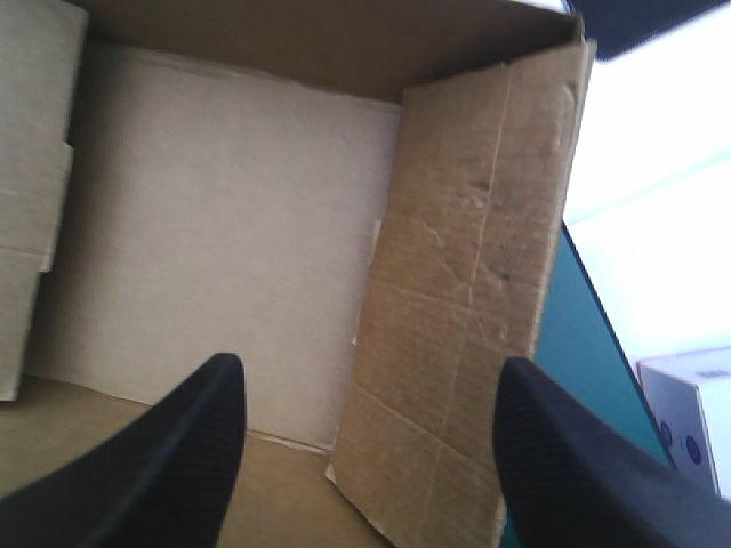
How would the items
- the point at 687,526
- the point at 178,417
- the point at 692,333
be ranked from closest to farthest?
the point at 687,526
the point at 178,417
the point at 692,333

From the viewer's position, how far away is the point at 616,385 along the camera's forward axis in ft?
1.046

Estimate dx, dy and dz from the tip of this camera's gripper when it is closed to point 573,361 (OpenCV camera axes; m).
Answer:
(0.117, 0.032, 0.199)

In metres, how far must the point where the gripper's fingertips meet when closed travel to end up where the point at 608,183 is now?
0.335

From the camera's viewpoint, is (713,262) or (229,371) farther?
(713,262)

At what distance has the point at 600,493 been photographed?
7.3cm

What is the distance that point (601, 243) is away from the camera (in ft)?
1.310

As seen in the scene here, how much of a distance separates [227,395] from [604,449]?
0.065m

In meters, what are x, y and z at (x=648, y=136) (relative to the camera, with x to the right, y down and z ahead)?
(0.199, -0.078, 0.399)

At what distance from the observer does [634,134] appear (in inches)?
15.75

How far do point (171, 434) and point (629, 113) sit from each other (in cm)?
40.1

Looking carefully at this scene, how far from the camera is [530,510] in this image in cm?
10.0

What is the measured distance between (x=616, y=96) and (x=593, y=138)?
3.4cm

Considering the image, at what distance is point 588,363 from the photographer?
32.0 centimetres

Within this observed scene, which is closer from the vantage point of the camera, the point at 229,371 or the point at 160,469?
the point at 160,469

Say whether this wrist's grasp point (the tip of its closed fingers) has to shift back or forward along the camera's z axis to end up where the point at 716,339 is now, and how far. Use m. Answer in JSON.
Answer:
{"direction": "forward", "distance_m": 0.272}

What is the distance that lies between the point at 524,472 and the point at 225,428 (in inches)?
2.19

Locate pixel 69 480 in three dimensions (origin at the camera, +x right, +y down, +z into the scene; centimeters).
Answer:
(-3.8, 3.0, 7.3)

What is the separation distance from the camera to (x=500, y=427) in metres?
0.117

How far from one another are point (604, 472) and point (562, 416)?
0.016 m

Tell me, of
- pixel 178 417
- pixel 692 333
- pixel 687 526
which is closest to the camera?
pixel 687 526

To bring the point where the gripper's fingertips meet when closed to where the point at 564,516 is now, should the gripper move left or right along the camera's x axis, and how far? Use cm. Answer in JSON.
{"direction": "right", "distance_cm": 2.9}

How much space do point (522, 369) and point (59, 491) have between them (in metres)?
0.080

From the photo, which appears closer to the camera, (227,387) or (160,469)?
(160,469)

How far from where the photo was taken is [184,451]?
3.41 inches

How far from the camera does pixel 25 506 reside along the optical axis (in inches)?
2.61

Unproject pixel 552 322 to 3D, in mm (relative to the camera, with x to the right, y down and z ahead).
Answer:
(107, 43, 323)
